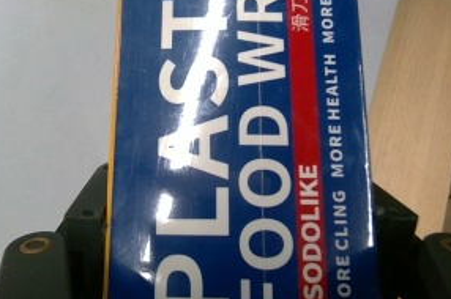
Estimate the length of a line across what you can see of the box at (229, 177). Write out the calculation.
Physical size: about 5.8 cm
Opposite edges: (109, 177), (369, 177)
Size in the image = 369 - 109 = 260 px
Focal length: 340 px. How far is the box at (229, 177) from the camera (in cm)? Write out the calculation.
Depth = focal length * physical size / size in the image = 340 * 5.8 / 260 = 7.6 cm
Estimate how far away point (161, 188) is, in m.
0.077
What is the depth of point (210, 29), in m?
0.084
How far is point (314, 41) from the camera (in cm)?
8.2
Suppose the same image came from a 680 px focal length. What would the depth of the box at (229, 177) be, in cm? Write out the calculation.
Depth = focal length * physical size / size in the image = 680 * 5.8 / 260 = 15.2 cm
